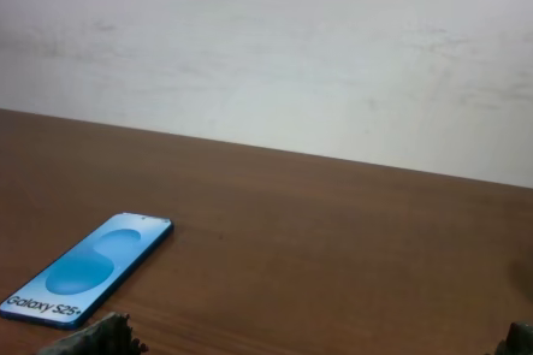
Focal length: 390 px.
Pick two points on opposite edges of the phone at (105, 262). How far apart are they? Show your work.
True size ≈ 15.6 cm
Opposite edges: (31, 321), (162, 218)
Size in pixels = √((162 - 31)² + (321 - 218)²) = 167 px
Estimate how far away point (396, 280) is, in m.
0.381
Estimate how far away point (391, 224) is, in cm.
47.4
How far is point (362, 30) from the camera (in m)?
0.548
